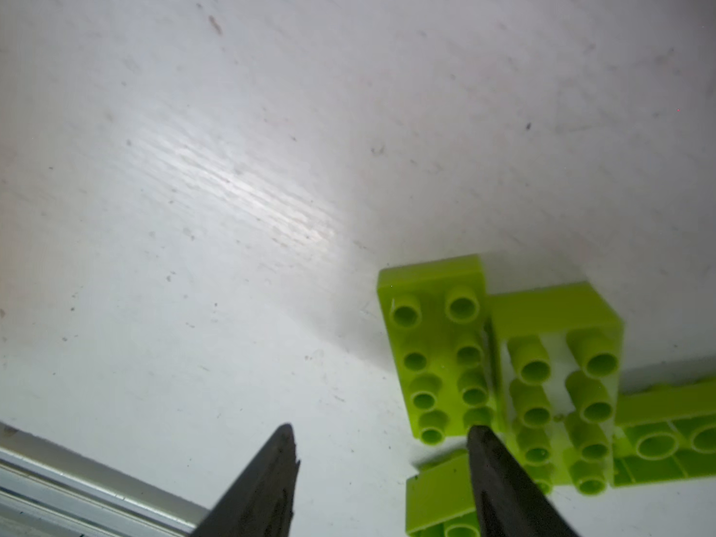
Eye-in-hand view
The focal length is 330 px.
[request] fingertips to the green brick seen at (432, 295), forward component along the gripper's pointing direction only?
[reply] About 0.020m along the axis.
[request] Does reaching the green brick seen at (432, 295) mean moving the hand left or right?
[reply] The answer is right.
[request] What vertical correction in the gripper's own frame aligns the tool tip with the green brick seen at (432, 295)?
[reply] It's 0.035m up in the gripper's frame.
